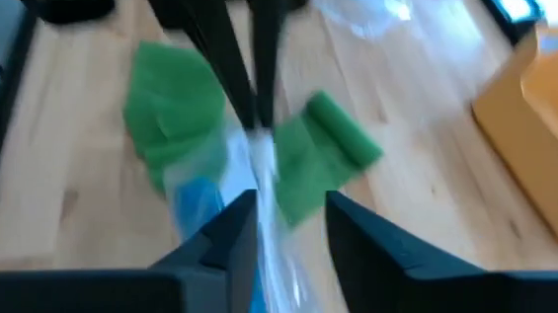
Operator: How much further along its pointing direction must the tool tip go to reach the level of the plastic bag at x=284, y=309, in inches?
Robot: 4.0 in.
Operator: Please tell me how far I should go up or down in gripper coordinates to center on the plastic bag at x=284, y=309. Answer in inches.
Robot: Down: 6.3 in.
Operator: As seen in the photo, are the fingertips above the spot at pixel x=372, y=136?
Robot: No.
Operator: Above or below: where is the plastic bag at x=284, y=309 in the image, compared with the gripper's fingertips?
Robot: Below.
